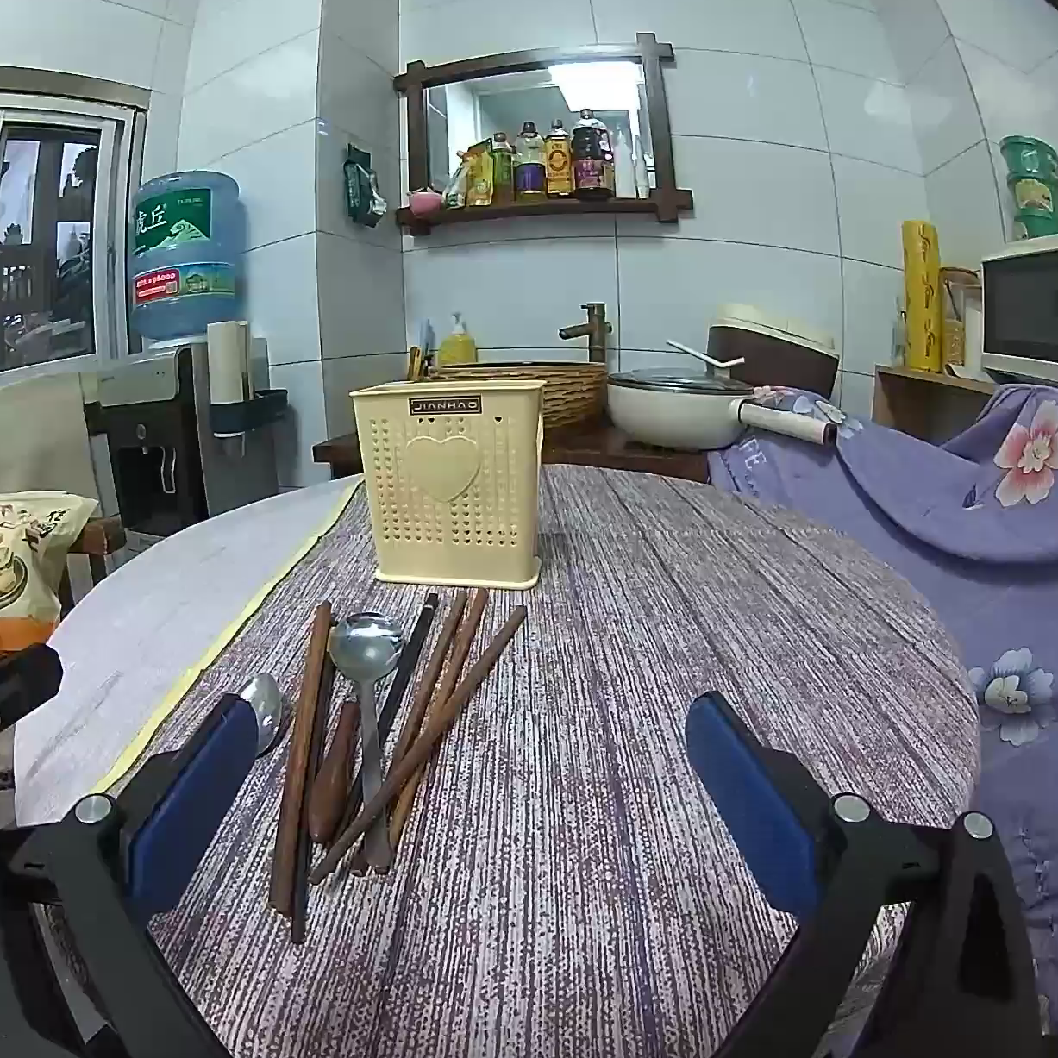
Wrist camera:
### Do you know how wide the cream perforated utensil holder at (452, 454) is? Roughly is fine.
Best guess: 13 centimeters.

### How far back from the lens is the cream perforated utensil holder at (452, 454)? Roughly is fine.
Maybe 38 centimeters.

